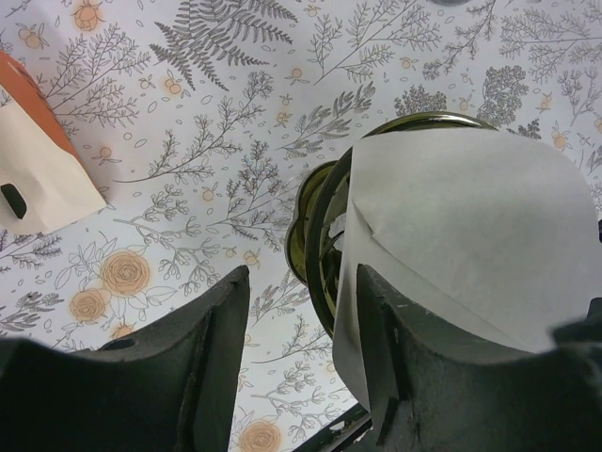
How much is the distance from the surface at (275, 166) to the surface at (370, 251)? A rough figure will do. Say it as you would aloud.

Twenty centimetres

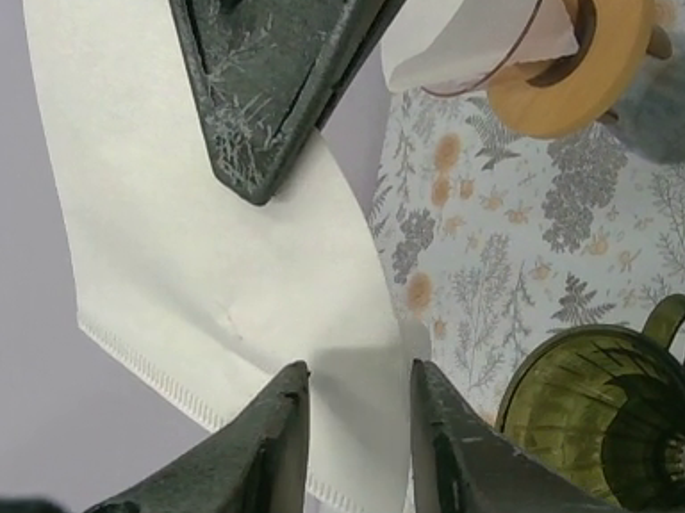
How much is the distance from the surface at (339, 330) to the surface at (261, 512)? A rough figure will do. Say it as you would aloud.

Seven centimetres

